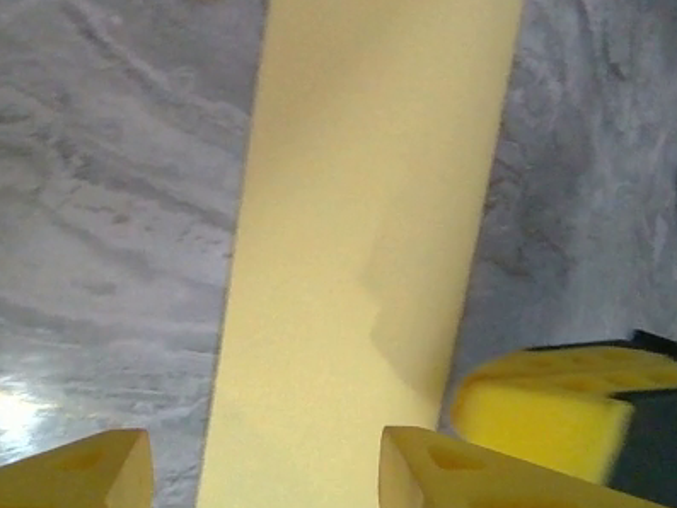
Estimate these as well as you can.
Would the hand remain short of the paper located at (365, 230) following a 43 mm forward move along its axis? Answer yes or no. Yes
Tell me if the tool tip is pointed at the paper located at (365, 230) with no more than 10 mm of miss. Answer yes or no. No
